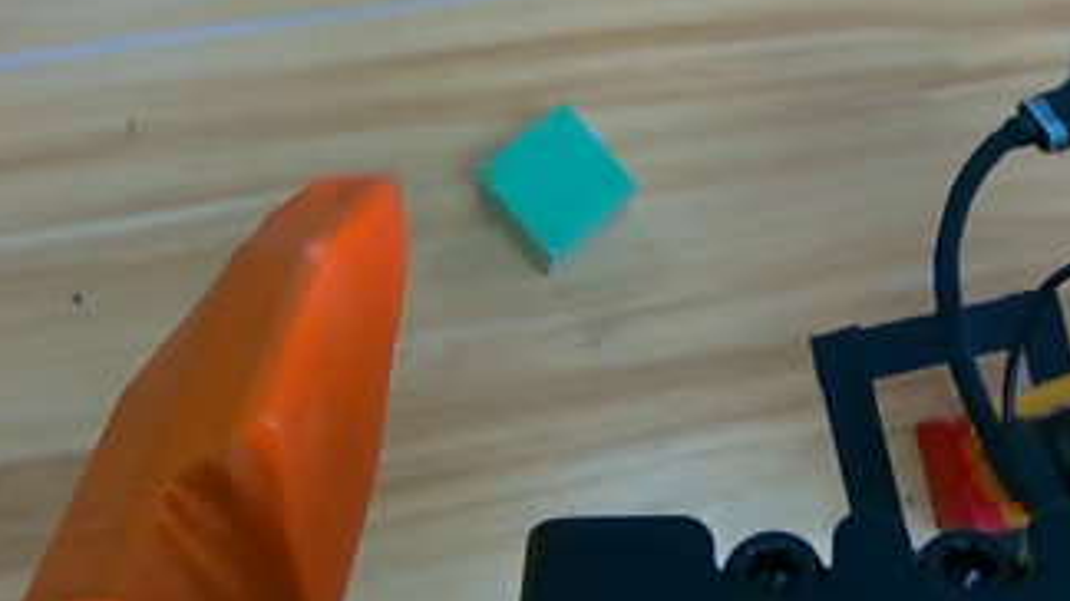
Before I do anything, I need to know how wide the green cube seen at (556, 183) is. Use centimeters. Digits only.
4.4
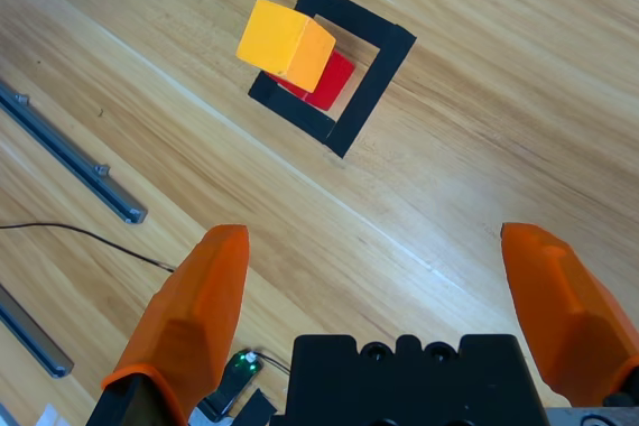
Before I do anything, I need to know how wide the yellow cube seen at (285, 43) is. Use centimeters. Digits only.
5.3
